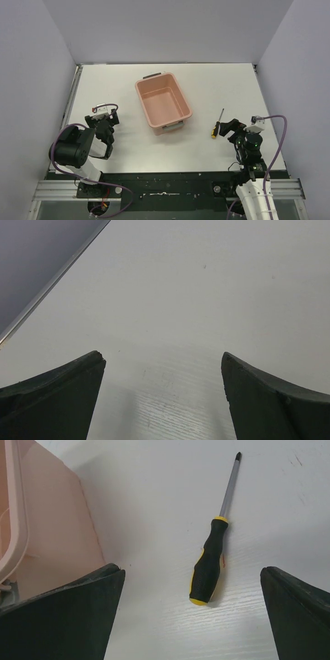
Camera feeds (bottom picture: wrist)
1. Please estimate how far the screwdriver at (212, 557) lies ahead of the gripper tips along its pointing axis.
Around 7.4 centimeters forward.
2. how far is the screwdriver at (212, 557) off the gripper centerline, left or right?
From here, 2.2 centimeters right.
